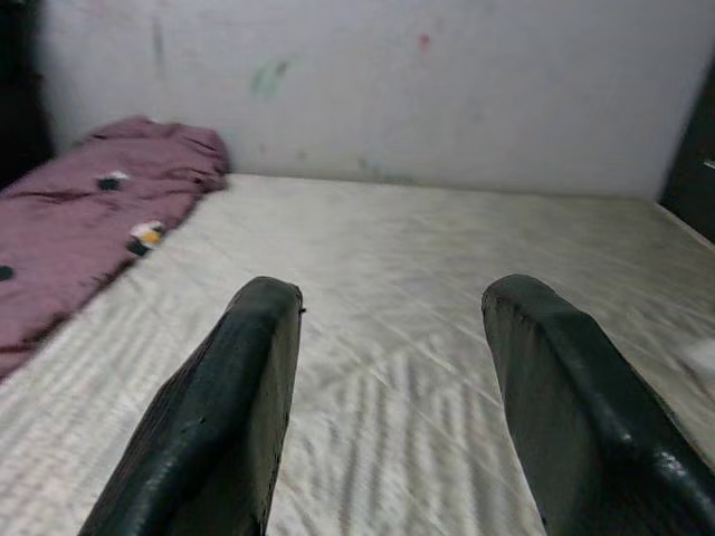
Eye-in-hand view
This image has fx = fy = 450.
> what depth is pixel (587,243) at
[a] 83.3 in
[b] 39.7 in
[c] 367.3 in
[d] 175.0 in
b
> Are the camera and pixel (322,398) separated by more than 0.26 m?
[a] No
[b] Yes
b
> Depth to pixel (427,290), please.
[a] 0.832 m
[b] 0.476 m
a
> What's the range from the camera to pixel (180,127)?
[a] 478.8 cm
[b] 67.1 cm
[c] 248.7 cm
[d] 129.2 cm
d
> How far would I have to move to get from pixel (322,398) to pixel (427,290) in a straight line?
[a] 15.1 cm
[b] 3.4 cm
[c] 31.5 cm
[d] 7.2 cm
c
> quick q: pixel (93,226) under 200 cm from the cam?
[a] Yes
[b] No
a
